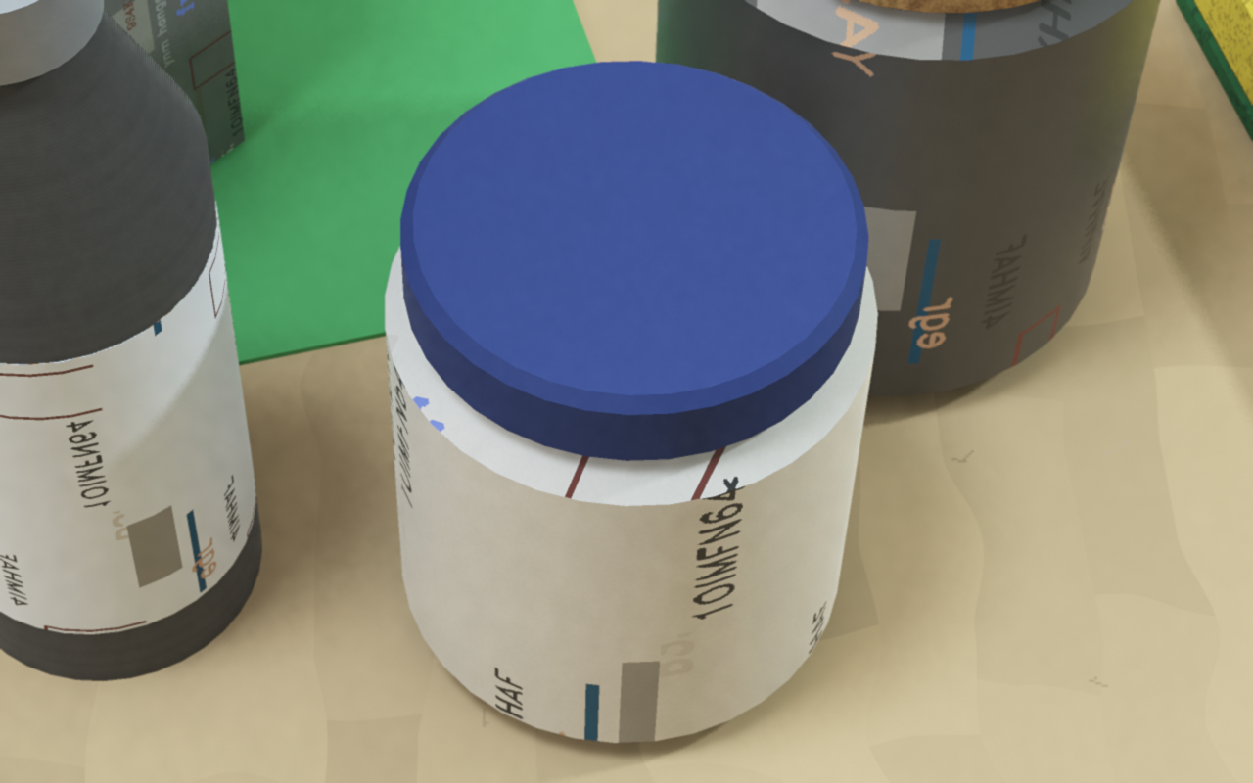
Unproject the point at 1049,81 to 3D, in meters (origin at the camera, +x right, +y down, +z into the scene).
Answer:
(0.068, -0.050, 0.442)

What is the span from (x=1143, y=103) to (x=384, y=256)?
0.159m

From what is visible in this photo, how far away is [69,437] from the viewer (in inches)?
16.29

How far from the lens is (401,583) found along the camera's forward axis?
1.581 feet

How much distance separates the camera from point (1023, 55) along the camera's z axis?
17.11 inches

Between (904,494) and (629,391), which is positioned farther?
(904,494)

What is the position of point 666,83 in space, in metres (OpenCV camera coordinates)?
(0.006, -0.048, 0.428)

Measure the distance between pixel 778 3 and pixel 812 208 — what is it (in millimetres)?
42

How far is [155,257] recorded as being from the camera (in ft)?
1.296

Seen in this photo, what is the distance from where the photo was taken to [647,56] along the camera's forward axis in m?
0.563

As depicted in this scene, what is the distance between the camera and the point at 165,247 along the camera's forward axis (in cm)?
39.6

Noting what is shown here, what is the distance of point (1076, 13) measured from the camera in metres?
0.436

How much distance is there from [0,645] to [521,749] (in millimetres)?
91

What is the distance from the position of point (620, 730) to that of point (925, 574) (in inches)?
2.66

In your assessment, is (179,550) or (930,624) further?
(930,624)

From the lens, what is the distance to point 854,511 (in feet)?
1.620

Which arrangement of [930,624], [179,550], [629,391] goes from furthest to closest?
[930,624] → [179,550] → [629,391]
